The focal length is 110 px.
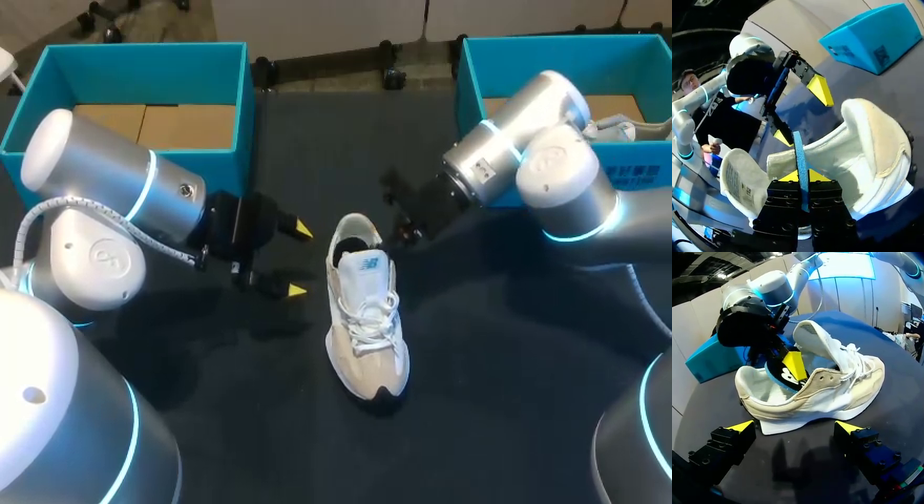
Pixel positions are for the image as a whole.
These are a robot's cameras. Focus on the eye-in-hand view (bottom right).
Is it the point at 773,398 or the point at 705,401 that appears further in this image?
the point at 705,401

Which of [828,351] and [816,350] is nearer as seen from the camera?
[828,351]

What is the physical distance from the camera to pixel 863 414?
0.18m

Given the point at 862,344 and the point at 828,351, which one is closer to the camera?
the point at 828,351

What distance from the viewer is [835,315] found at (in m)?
0.68

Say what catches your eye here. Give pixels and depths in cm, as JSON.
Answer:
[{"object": "insole", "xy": [786, 377], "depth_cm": 15.5}]

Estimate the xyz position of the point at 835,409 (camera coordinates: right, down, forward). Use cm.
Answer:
(5.4, 4.6, 15.2)

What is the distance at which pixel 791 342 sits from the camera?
0.45 meters

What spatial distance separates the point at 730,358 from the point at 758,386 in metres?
0.27

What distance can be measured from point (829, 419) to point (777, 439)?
0.10 metres

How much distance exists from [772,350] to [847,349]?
121 millimetres

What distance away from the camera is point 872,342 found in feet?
1.15

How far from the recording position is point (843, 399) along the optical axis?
0.15 metres

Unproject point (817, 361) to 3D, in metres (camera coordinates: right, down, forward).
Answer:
(0.032, -0.028, 0.183)

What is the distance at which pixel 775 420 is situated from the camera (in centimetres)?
15.6

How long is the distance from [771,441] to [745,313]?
216 millimetres

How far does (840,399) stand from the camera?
14.8cm

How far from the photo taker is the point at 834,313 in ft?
2.45
